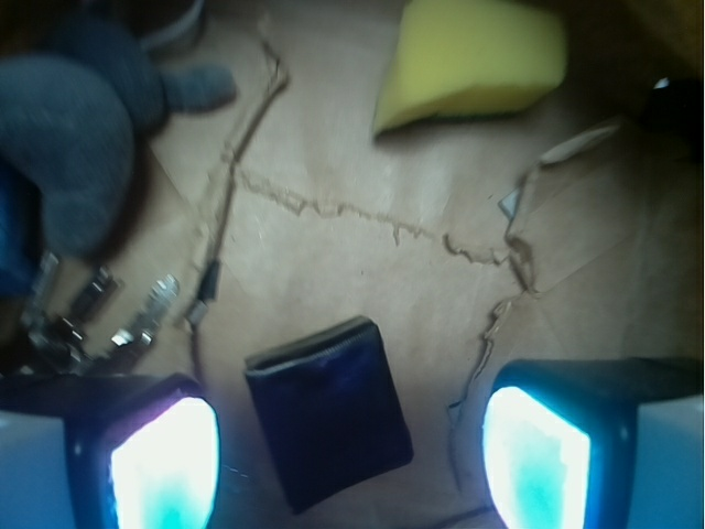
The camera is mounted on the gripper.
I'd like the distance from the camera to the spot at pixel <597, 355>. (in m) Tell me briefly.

Looks like 0.130 metres.

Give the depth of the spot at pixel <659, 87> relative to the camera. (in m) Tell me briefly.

0.121 metres.

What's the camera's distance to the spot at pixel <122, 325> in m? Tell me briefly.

It's about 0.116 metres away.

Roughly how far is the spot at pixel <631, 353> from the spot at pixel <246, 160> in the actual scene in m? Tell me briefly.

About 0.158 metres, straight-line.

